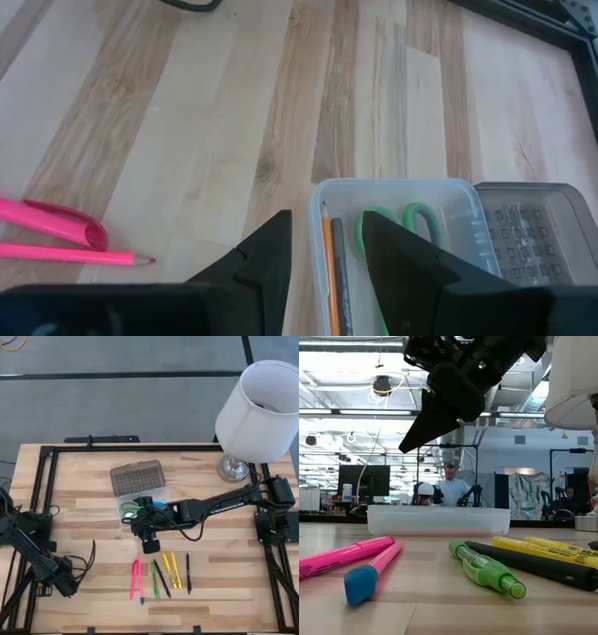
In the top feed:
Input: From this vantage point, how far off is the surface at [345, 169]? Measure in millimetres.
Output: 253 mm
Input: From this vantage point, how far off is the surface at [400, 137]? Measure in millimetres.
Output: 283 mm
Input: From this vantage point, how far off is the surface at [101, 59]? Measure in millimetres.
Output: 225 mm
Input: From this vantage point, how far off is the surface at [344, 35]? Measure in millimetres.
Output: 309 mm
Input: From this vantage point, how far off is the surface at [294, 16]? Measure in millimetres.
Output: 299 mm
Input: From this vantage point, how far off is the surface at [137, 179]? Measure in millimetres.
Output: 202 mm
